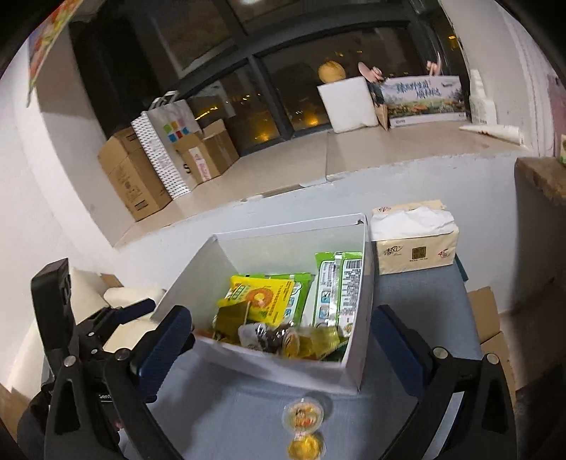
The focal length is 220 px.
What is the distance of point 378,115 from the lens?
1.773 ft

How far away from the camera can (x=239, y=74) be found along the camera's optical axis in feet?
2.361

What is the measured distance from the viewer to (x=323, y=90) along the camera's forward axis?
1.858 ft

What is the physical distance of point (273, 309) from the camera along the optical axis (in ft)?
1.089

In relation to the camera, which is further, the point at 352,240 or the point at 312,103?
the point at 312,103

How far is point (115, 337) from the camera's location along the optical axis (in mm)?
872

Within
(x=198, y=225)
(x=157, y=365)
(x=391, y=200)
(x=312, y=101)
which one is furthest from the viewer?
(x=312, y=101)

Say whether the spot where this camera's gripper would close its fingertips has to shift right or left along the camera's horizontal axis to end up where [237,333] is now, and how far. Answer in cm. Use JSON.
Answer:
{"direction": "left", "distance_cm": 6.3}

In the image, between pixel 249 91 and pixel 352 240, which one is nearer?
pixel 352 240

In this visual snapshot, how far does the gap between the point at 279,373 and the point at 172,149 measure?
2.801 ft

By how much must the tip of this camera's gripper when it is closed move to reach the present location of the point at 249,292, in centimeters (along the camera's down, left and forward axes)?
(4.5, 5.2, 24.0)

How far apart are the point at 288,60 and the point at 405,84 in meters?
0.490

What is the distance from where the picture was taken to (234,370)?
0.292 metres

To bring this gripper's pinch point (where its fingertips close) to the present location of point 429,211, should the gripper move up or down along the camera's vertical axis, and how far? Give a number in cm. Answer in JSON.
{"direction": "up", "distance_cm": 8.3}

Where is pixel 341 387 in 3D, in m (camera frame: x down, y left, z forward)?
(0.151, -0.066, 0.187)

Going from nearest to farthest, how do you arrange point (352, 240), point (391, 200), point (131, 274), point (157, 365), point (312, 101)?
1. point (157, 365)
2. point (352, 240)
3. point (391, 200)
4. point (312, 101)
5. point (131, 274)

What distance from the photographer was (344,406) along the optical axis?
197 millimetres

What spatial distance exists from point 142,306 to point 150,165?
75.1cm

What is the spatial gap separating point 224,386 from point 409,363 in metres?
0.298

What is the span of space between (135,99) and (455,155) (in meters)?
1.426

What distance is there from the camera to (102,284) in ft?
3.449

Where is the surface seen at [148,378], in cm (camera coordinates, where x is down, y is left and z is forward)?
(5.2, 5.1, 6.1)

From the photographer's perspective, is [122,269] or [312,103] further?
[122,269]

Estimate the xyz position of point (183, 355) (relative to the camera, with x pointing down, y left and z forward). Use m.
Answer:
(0.209, 0.180, 0.345)

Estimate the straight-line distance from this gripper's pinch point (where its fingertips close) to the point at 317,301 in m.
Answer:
0.171

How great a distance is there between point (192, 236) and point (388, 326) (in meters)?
0.568

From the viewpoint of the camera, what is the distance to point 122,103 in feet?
2.542
